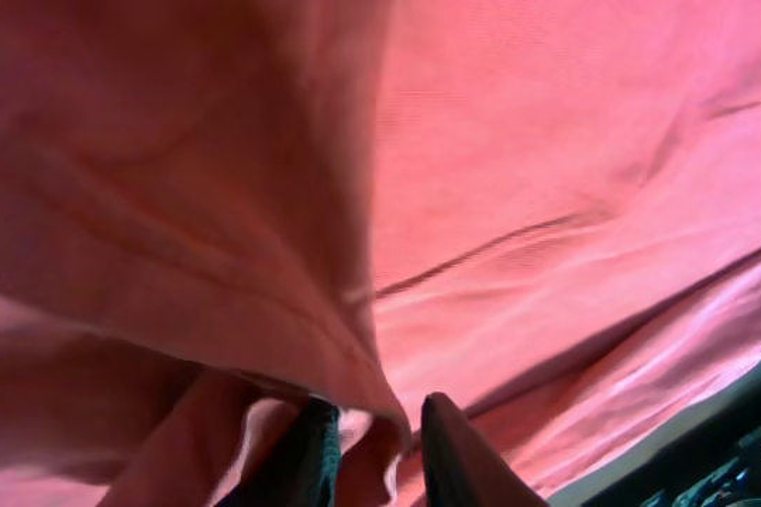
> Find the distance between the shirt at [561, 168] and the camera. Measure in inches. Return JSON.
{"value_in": 5.3}
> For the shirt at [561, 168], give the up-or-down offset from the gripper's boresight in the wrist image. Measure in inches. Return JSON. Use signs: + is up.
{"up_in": 1.4}
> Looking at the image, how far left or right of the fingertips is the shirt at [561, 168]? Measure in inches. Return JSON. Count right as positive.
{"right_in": 2.2}
